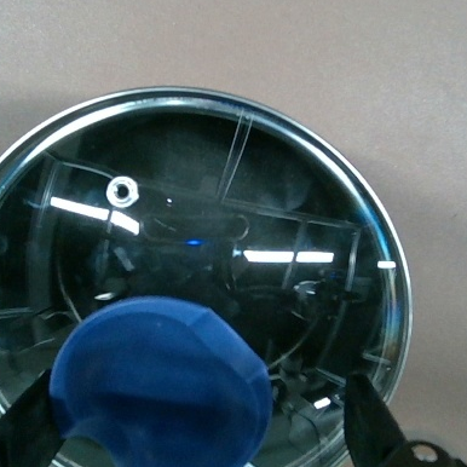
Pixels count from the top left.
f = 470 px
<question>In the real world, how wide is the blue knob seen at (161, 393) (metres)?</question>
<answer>roughly 0.060 m</answer>
